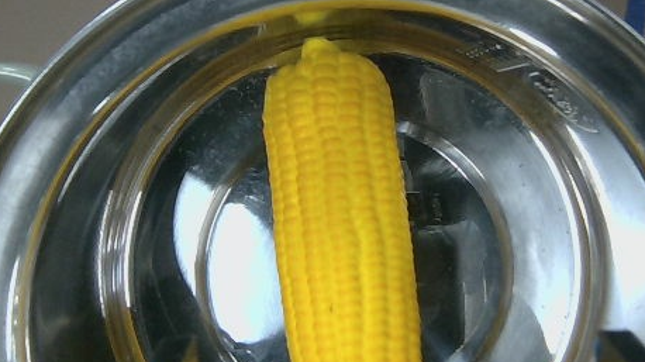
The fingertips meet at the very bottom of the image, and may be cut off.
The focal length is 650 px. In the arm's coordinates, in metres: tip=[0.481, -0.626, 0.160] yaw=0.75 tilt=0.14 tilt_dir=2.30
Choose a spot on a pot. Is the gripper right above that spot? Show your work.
Pot: pixel (580, 206)
Going straight down, the gripper lands at: (381, 295)
Gap right in the image ≈ 0.078 m
Gap up in the image ≈ 0.024 m
Image right, in the arm's axes = (cos(yaw), sin(yaw)) = (cos(0.75), sin(0.75)) = (0.732, 0.682)
Image up, in the arm's axes = (-sin(yaw), cos(yaw)) = (-0.682, 0.732)
Move = gap right · image right + gap up · image up = 0.078 · (0.732, 0.682) + 0.024 · (-0.682, 0.732) = (0.041, 0.071) m
Goal = tip + move = (0.481, -0.626) + (0.041, 0.071) = (0.522, -0.555) m
Distance to move = √(0.041² + 0.071²) = 0.082 m
Lined up (within 0.02 m)? 0.082 ≥ 0.02, so no
